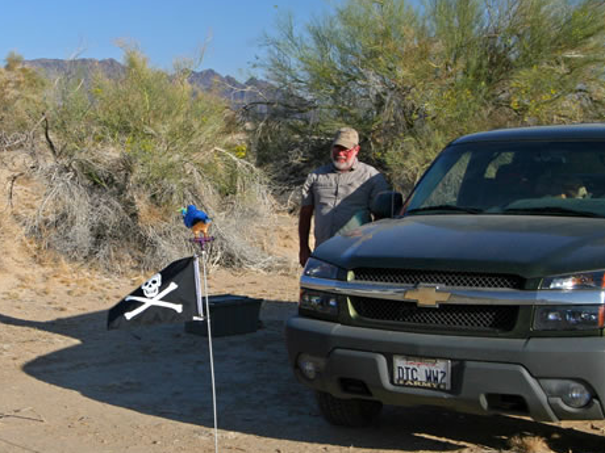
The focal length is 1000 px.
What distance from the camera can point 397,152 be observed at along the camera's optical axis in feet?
56.3

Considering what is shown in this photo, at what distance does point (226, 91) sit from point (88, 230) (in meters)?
6.85

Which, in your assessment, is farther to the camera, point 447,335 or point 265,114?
point 265,114

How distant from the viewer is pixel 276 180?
63.2 ft

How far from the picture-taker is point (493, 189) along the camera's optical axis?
6434 millimetres

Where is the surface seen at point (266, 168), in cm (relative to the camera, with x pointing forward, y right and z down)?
(1911, -69, -111)

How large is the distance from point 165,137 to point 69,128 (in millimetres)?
1409

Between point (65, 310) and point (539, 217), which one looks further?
point (65, 310)

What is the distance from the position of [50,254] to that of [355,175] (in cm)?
631

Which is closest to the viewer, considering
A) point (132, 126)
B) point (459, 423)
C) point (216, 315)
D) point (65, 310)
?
point (459, 423)

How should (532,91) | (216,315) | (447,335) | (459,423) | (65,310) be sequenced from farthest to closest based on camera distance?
(532,91) → (65,310) → (216,315) → (459,423) → (447,335)

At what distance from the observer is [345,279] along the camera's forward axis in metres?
5.52

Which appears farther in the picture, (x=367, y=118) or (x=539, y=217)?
(x=367, y=118)

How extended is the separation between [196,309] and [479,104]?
12.5 meters

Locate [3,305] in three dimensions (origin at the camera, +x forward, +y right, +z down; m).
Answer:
(11.11, -3.33, 0.88)

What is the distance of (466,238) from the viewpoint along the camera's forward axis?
5.47 metres

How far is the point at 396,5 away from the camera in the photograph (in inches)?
717

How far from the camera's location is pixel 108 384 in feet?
25.0

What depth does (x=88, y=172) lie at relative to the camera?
14176mm

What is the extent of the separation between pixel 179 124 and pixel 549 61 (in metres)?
7.12

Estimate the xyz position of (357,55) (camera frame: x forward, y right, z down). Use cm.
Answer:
(1829, 100, -312)

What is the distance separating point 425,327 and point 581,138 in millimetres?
2022

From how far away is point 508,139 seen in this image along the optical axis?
21.9 ft
